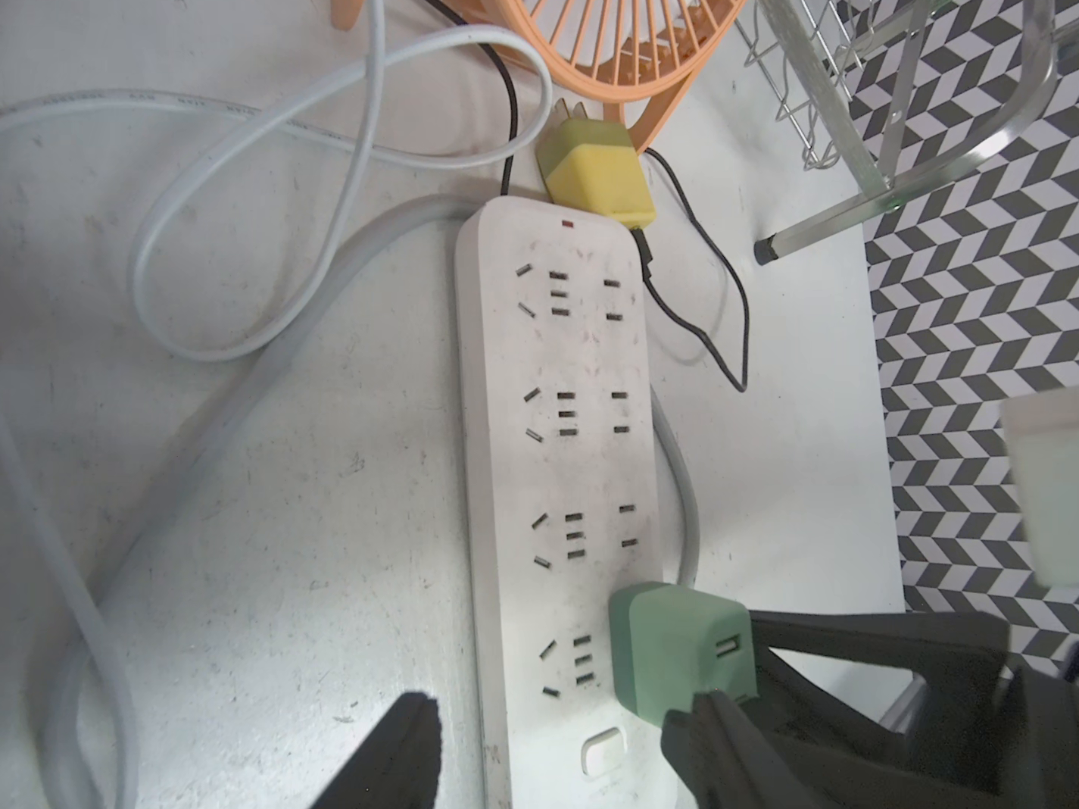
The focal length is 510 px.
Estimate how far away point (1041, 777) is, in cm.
10.6
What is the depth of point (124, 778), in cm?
13.4
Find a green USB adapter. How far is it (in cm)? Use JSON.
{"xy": [673, 644], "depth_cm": 17.1}
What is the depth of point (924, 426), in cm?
53.3
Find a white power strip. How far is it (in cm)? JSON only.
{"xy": [556, 415], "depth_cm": 20.0}
